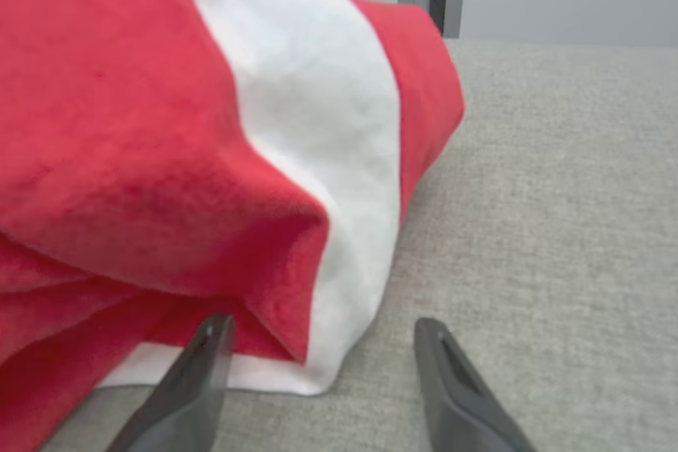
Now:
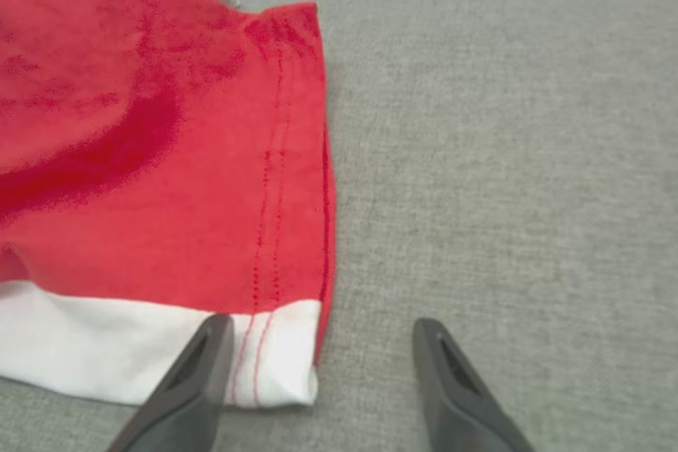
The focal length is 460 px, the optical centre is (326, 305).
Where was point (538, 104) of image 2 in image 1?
[652, 434]
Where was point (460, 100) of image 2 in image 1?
[529, 405]
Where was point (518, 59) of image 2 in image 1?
[610, 315]
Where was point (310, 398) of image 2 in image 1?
moved
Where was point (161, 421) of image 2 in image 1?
on the gripper
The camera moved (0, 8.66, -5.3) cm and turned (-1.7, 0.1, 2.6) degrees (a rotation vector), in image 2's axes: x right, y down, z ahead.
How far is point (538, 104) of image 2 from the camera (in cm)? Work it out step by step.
Same point in image 1: (652, 434)
Lens distortion: too large to triangulate
Depth ≈ 14.8 cm
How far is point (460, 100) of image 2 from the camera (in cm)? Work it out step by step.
Same point in image 1: (529, 405)
Lens distortion: small
Without the rotation = (529, 405) rotated by (1.7, -0.1, -2.6) degrees = (531, 382)
Disparity in y = 382 − 100 = 282 px
Pixels from centre = 382 − 305 = 77 px
Depth = (focal length × move down − pixels from centre × move ahead) / disparity = (460 × 8.66 − 77 × (-5.3)) / 282 = (3983.6 − (-408.1)) / 282 = 4391.7 / 282 = 15.6 cm
